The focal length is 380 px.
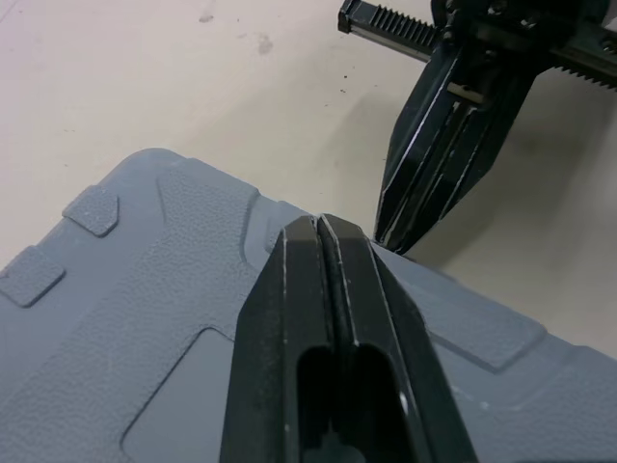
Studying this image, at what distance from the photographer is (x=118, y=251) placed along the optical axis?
0.104 metres

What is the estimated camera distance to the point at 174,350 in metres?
0.088

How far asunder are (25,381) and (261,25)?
9.47 inches

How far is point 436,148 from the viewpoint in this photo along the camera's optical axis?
12.4cm

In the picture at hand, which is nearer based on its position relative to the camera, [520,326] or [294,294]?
[294,294]

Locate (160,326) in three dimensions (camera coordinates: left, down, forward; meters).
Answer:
(0.036, 0.023, 0.091)

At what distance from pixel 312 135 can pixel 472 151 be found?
3.48 inches

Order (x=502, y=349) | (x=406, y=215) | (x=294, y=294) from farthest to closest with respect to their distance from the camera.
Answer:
(x=406, y=215) > (x=502, y=349) > (x=294, y=294)

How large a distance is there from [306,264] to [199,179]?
61 mm

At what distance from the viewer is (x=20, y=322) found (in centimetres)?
9.5

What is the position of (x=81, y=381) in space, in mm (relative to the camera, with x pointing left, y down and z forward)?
(52, 35, 85)

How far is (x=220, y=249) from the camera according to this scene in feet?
0.335

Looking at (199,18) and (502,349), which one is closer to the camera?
(502,349)

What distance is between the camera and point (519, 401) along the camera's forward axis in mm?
80

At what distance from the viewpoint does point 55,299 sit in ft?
0.321

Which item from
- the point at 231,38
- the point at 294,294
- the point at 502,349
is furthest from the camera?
the point at 231,38

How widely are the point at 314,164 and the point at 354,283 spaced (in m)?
0.120

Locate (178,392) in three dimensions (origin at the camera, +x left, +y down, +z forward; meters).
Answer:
(0.029, 0.037, 0.085)

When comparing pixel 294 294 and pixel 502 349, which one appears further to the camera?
pixel 502 349

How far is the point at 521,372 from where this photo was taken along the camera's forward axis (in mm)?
84

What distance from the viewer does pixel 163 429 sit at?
8.2 cm

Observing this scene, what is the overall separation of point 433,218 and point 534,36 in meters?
0.066

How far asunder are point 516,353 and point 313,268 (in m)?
0.055
